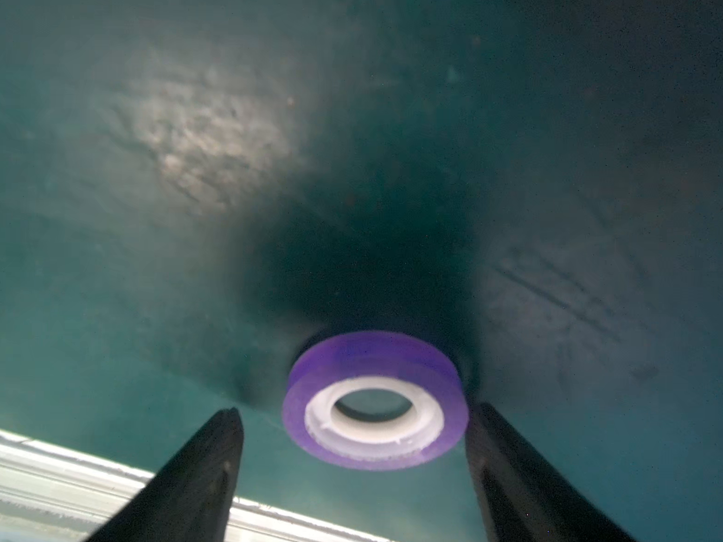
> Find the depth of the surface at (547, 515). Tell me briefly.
65mm from the camera.
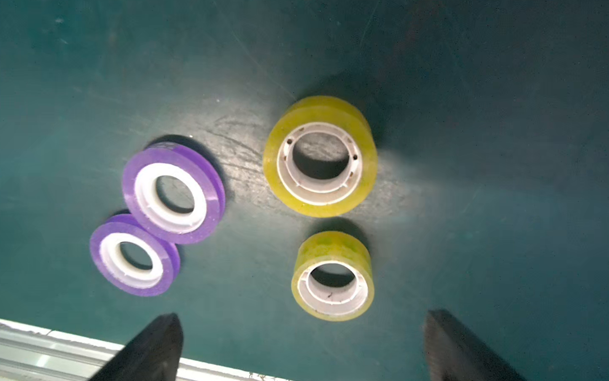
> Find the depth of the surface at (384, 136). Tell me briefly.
130mm from the camera.
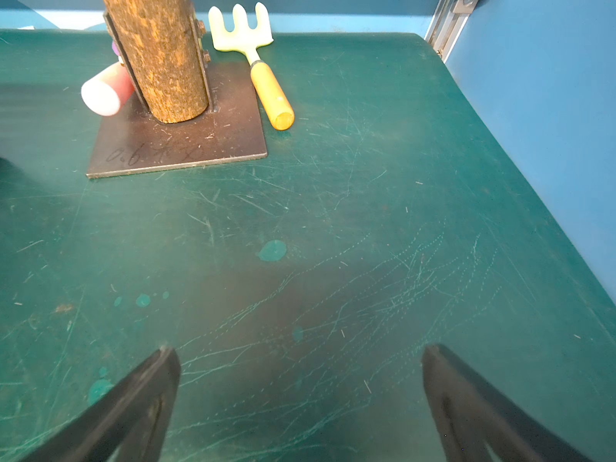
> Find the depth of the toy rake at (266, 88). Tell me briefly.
261mm from the camera.
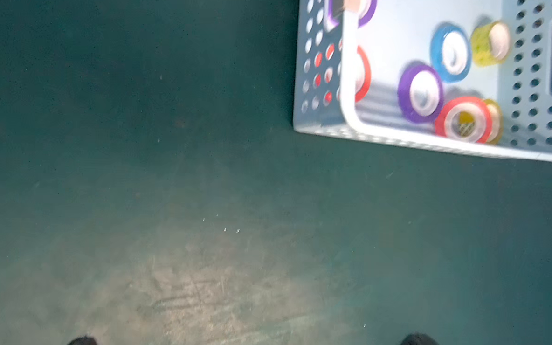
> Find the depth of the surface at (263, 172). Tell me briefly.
250mm from the camera.
